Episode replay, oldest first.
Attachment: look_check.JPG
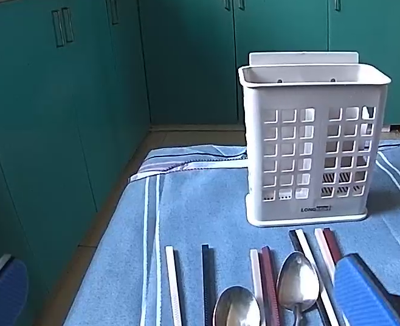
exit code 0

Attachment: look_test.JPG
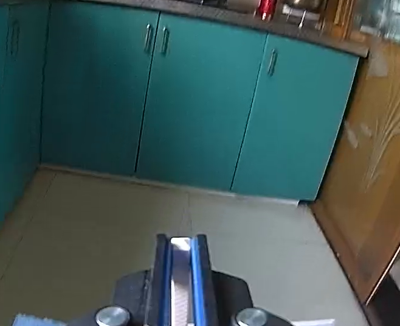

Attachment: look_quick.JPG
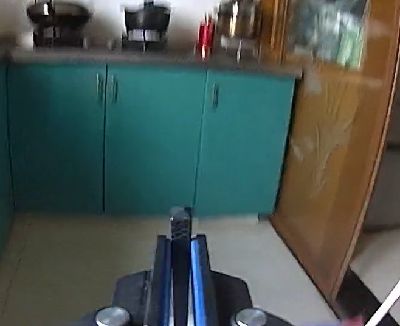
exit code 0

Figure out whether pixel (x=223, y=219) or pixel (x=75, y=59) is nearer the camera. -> pixel (x=75, y=59)
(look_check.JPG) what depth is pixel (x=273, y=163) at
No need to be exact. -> 37 centimetres
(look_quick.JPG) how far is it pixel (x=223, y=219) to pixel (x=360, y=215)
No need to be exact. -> 81 centimetres
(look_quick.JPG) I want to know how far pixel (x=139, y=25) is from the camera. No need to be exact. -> 165 centimetres
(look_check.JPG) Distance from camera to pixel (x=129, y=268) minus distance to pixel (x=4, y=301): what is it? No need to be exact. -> 27 centimetres
